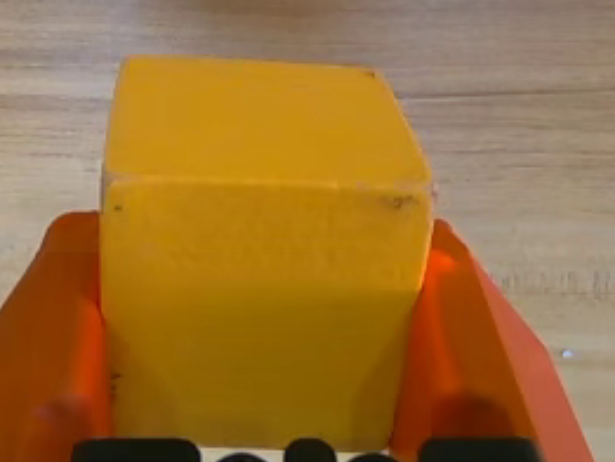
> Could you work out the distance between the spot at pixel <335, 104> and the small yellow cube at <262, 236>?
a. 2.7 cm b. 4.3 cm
a
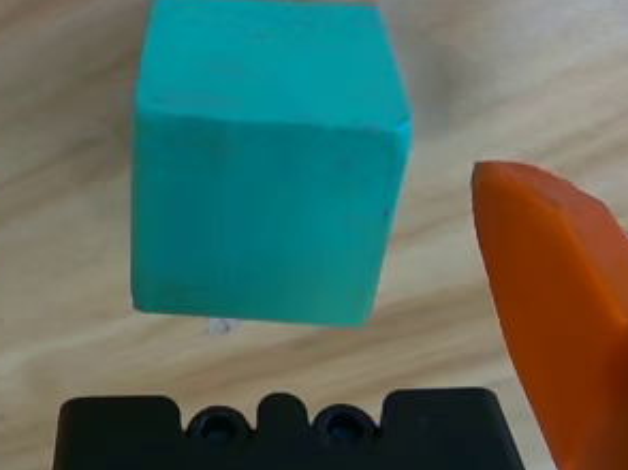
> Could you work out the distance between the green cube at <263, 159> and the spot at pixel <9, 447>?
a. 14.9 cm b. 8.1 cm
a
